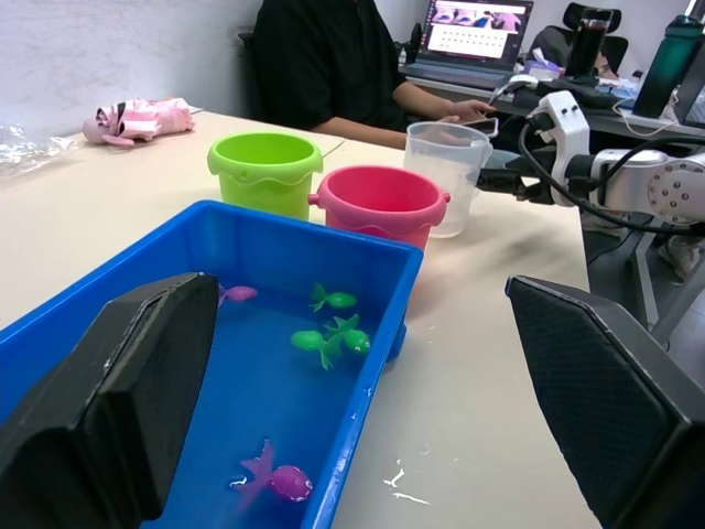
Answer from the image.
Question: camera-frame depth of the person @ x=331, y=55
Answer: 39.2 inches.

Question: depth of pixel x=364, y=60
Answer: 42.3 inches.

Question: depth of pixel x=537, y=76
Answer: 48.0 inches.

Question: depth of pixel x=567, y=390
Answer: 3.0 inches.

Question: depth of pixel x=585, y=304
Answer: 2.9 inches.

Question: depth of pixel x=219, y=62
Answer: 36.5 inches.

